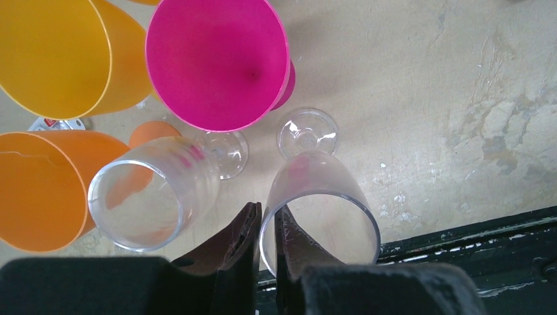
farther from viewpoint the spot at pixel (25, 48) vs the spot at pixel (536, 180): spot at pixel (536, 180)
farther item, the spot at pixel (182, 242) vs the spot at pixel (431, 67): spot at pixel (182, 242)
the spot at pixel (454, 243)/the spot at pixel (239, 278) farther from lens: spot at pixel (454, 243)
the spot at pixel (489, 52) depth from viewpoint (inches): 11.5
